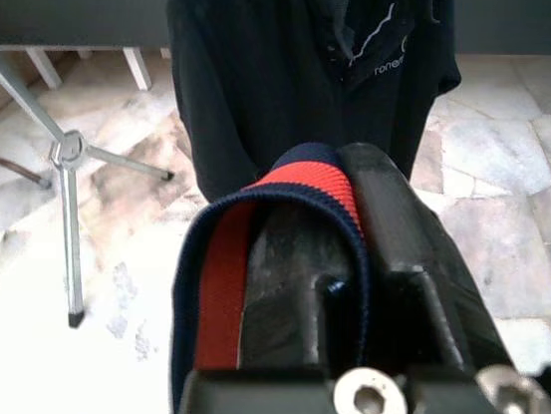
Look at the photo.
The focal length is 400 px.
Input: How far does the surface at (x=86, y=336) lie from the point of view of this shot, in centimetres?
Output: Relative to the camera, the surface at (x=86, y=336) sits at a depth of 87.4 centimetres.
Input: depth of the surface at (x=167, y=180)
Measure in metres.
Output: Seen from the camera, the surface at (x=167, y=180) lies at a depth of 1.172 metres.
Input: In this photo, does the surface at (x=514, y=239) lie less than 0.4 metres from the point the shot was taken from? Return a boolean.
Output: False
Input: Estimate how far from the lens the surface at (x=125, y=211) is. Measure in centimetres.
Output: The surface at (x=125, y=211) appears at a camera distance of 110.4 centimetres.
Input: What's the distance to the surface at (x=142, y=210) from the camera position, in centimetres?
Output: The camera sees the surface at (x=142, y=210) at a depth of 109.9 centimetres.
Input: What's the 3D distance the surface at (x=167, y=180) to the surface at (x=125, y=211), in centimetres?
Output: From the surface at (x=167, y=180) to the surface at (x=125, y=211) it is 15.0 centimetres.
